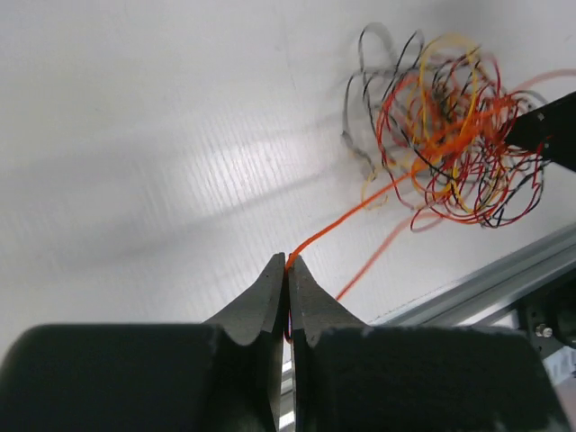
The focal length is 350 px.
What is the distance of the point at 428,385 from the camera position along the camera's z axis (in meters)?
0.028

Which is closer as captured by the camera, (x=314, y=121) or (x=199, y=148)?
(x=199, y=148)

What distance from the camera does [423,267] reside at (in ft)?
1.023

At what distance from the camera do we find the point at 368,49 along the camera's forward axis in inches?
10.75

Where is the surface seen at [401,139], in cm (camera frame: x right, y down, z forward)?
(10.1, -7.3, 29.1)

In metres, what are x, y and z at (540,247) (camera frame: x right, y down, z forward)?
(0.273, 0.022, 0.358)

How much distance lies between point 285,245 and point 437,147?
15.3cm

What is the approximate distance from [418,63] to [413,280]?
0.610 ft

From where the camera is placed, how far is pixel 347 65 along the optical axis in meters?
0.270

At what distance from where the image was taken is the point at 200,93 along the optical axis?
9.52 inches

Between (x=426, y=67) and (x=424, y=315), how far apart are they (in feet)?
0.715

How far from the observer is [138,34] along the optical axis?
228 millimetres

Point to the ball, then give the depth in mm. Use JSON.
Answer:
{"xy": [450, 136], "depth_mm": 288}

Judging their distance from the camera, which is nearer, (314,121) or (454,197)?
(314,121)

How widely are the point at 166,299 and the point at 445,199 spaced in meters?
0.247

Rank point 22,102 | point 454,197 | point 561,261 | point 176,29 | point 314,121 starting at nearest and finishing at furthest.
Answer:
point 22,102, point 176,29, point 314,121, point 454,197, point 561,261

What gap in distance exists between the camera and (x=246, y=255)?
0.863ft

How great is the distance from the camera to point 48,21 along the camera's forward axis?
213 millimetres
